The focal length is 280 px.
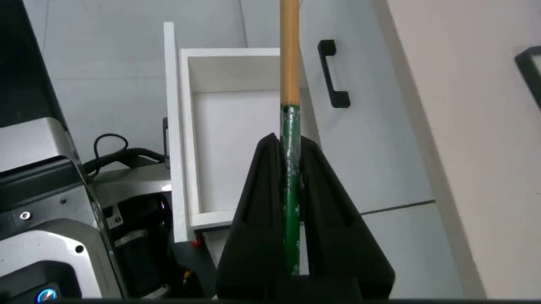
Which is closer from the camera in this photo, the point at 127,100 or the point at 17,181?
the point at 17,181

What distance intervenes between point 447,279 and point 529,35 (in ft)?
0.685

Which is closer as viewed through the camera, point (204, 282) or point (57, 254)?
point (57, 254)

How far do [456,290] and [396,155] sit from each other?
0.116 m

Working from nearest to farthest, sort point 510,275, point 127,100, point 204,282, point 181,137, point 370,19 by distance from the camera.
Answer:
point 510,275, point 370,19, point 181,137, point 204,282, point 127,100

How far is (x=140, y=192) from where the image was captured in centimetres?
69.2

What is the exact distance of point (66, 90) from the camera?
97.5 centimetres

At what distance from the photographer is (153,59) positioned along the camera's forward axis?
102.7 cm

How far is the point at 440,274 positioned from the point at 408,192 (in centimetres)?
7.0

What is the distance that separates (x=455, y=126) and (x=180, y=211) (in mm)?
337

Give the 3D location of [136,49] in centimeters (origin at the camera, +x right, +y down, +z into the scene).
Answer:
(-50.2, -39.1, 103.4)

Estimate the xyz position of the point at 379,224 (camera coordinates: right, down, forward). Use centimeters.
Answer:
(11.8, 7.6, 29.2)

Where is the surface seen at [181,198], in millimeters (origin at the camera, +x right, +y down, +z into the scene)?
(-125, 66, 391)

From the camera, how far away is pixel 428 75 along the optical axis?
0.686 feet

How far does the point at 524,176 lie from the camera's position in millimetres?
200

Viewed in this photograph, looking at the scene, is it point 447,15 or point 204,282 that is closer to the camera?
point 447,15

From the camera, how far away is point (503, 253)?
18.4 centimetres

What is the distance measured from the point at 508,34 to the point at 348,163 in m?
0.199

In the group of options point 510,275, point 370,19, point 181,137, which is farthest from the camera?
point 181,137

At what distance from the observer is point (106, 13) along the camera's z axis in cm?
106.8

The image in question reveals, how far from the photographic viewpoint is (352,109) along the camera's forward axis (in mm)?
337

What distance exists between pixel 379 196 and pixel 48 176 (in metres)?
0.357

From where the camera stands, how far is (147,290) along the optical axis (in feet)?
2.129
